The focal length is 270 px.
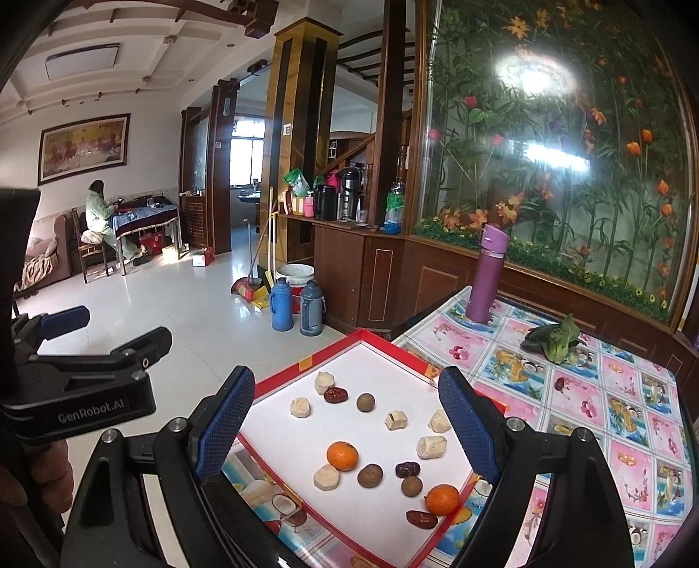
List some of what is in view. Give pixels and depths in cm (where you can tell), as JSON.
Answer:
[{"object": "orange", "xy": [442, 498], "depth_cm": 18.4}, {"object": "pale chunk", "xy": [327, 476], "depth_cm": 21.5}, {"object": "brown longan", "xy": [411, 486], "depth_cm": 21.0}, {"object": "leafy green vegetable", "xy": [552, 339], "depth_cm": 41.3}, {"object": "patterned tablecloth", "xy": [611, 394]}, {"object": "red-edged tray", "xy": [279, 380], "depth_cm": 32.6}]

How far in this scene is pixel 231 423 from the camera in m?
0.086

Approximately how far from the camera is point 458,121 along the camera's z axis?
3.883ft

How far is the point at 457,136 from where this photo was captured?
4.012 feet

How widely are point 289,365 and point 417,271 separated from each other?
93.1cm

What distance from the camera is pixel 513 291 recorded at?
47.25 inches

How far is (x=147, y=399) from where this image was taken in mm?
87

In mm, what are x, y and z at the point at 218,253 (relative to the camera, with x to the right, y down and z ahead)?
(-1780, -588, 3414)

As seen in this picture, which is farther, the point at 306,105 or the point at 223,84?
the point at 223,84

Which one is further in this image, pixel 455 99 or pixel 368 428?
pixel 455 99

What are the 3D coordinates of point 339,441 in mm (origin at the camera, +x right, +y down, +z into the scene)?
(-7, 148, 245)

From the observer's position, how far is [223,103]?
2597 mm

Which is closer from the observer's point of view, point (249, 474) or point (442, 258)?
point (249, 474)

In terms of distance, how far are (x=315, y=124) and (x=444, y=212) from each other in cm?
132.4

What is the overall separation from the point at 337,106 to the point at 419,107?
13.747 feet

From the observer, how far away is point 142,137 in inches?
116.00

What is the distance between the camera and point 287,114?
1.730 metres

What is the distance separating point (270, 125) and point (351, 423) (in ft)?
7.679
